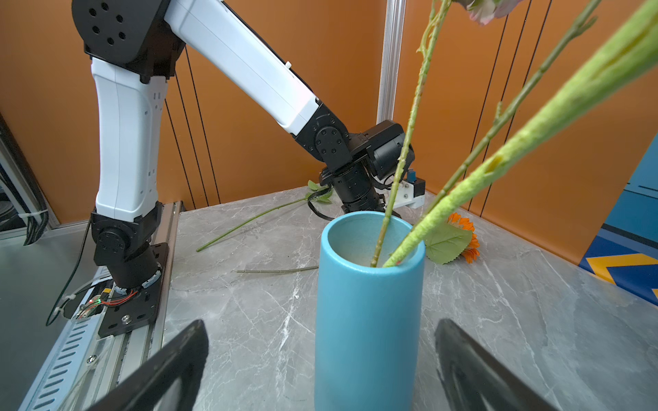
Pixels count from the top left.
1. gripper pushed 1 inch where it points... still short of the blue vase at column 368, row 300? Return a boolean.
true
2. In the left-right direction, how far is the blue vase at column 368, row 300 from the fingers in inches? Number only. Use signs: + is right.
+1.2
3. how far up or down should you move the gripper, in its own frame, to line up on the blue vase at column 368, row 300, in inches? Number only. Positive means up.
-1.1
